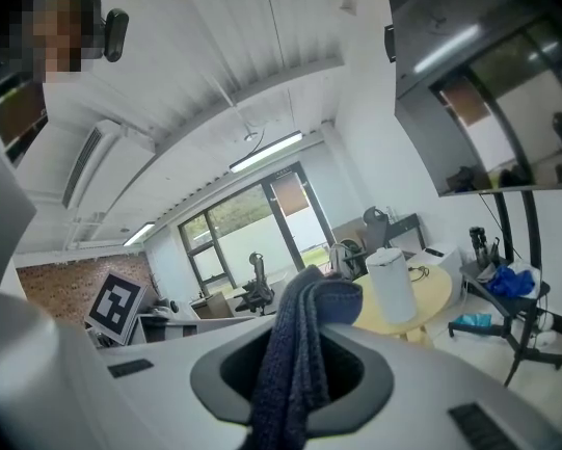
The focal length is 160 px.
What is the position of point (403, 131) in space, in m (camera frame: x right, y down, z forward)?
(1.094, -0.879, 1.071)

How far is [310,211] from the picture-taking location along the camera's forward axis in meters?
3.208

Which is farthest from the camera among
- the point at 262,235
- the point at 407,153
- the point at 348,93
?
the point at 262,235

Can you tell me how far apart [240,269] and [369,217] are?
2.924 metres

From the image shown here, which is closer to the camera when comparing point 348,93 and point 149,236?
point 348,93

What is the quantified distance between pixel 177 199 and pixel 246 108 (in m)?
2.467

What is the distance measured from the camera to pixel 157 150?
5.386 ft

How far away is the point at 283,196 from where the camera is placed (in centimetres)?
331.4

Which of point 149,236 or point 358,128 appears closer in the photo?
point 358,128

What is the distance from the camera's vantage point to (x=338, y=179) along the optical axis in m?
2.851

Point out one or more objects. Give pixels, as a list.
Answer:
- dark blue cloth [295,358]

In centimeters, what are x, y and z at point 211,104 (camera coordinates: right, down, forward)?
(-83.3, -141.8, 153.0)

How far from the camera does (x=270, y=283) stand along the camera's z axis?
2.549 metres

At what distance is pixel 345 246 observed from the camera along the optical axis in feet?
4.644

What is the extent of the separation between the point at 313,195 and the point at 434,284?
9.408 ft

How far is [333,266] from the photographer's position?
4.917ft

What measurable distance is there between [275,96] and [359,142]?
4.345 feet

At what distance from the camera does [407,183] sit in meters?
1.338
